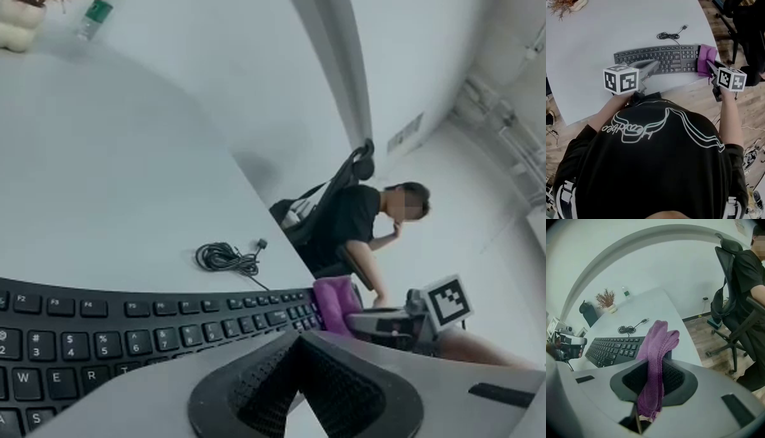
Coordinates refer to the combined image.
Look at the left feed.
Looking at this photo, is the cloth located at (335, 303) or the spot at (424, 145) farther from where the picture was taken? The spot at (424, 145) is more distant.
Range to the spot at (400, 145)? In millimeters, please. Around 1945 mm.
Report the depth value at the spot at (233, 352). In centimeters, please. Roughly 7.7 cm.
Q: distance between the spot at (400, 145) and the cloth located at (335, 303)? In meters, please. Roughly 2.393 m.
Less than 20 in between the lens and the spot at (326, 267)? no
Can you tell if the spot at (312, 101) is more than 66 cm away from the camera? yes
